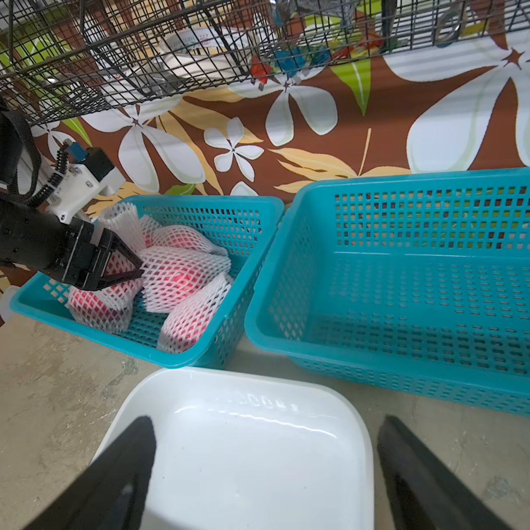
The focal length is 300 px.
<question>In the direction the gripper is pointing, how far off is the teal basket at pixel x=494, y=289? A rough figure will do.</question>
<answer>25 centimetres</answer>
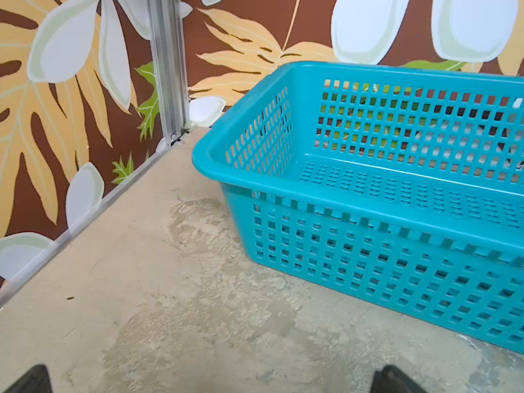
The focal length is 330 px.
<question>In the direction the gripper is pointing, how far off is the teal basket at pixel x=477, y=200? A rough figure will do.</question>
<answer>24 centimetres</answer>
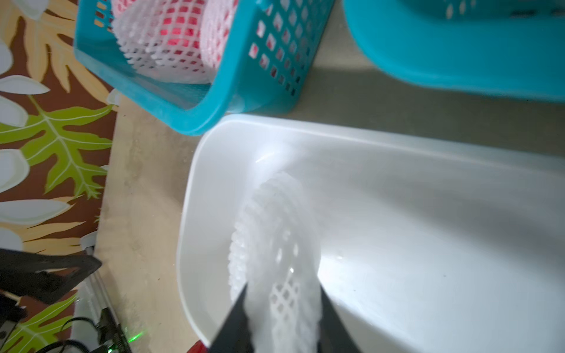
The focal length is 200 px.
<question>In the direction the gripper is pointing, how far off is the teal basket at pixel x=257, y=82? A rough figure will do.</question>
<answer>6 centimetres</answer>
